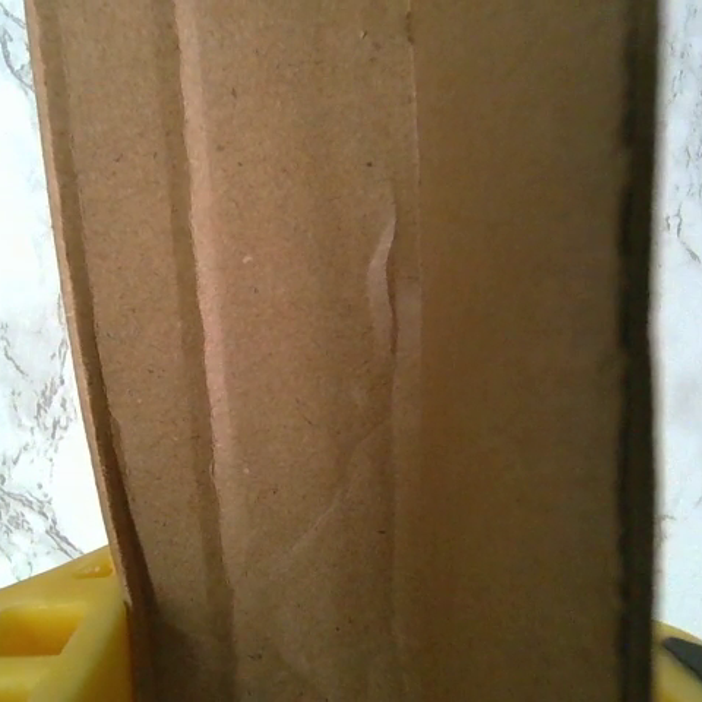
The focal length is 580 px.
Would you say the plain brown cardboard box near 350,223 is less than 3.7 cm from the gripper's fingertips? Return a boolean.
false

